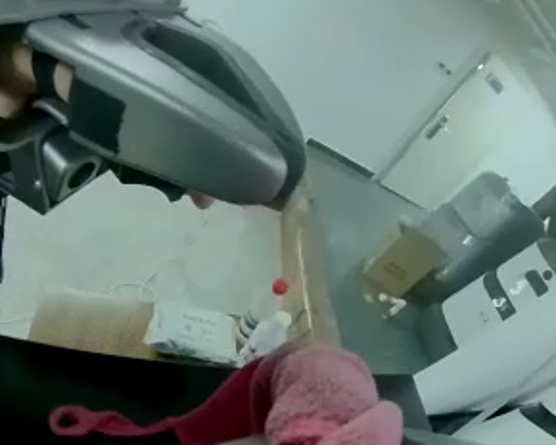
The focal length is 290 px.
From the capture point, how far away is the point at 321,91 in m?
2.933

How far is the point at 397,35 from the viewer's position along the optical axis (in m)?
2.510

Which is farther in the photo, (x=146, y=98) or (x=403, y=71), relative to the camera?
(x=403, y=71)

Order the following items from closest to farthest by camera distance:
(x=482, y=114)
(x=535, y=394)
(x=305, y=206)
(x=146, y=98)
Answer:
1. (x=146, y=98)
2. (x=535, y=394)
3. (x=305, y=206)
4. (x=482, y=114)

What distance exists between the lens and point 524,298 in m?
1.156

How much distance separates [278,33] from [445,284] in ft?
8.625

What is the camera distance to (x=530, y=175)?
3160mm

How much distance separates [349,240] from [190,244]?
1.231 m

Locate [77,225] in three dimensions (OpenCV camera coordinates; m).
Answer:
(-1.235, -0.028, 1.712)

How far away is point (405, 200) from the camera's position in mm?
3705

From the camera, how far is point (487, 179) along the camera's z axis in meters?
1.800

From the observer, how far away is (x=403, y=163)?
3381 mm

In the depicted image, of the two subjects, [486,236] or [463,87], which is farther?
[463,87]

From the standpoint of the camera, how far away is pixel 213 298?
1.691 meters

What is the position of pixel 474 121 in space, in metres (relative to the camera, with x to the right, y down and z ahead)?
(2.197, -1.290, 2.909)

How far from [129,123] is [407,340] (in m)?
2.037

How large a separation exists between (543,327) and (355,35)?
284.2 centimetres

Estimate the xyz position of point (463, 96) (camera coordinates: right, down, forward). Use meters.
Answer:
(1.938, -1.491, 2.773)

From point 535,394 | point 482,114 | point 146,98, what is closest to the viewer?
point 146,98

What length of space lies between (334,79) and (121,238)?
2.382m

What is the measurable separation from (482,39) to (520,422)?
3.376 meters

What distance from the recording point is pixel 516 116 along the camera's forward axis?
9.061 ft

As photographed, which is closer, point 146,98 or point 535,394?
point 146,98
